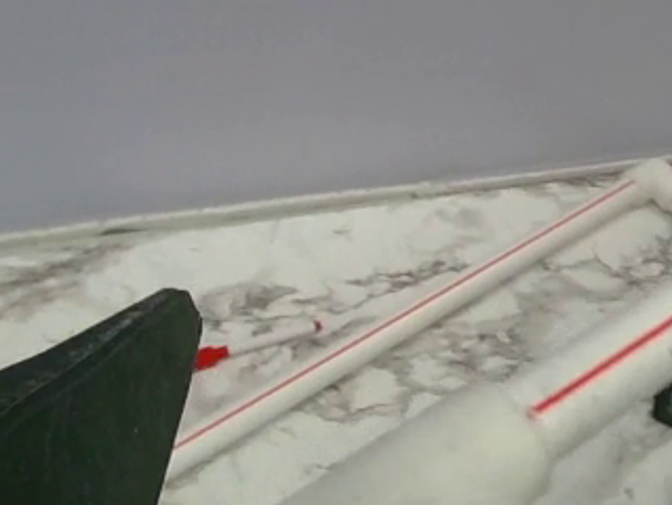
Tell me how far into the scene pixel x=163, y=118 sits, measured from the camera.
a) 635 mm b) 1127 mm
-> a
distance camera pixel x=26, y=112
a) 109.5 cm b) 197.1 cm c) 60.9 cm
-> c
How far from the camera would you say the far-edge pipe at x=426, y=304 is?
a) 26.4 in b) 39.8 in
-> a
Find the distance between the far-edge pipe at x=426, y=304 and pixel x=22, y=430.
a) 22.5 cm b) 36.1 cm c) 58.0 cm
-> c
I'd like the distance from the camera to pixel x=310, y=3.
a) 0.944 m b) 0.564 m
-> b
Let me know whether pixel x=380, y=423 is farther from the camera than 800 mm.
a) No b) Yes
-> a
